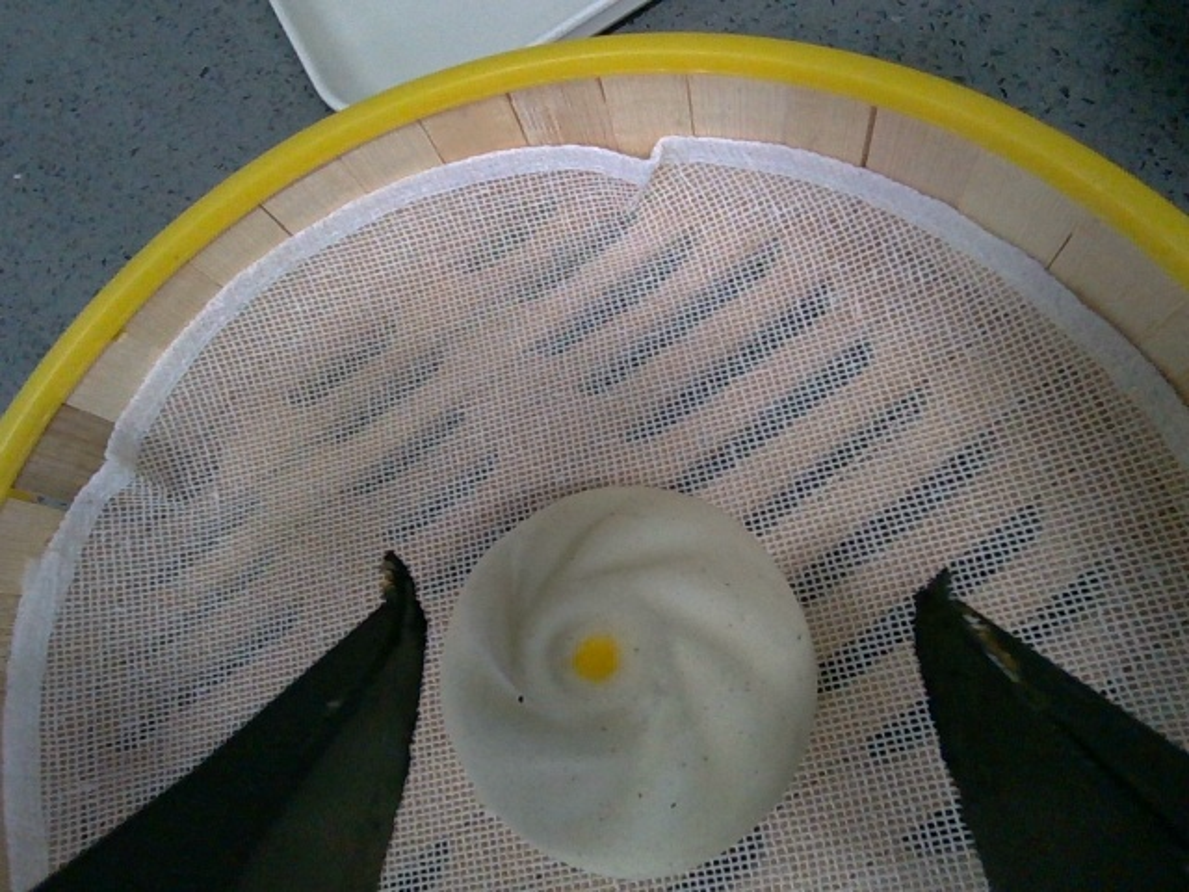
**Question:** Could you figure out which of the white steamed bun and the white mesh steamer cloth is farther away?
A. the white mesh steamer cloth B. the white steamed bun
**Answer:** A

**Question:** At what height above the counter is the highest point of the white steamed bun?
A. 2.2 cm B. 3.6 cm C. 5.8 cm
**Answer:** C

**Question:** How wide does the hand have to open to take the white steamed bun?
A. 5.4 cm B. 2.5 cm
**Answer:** A

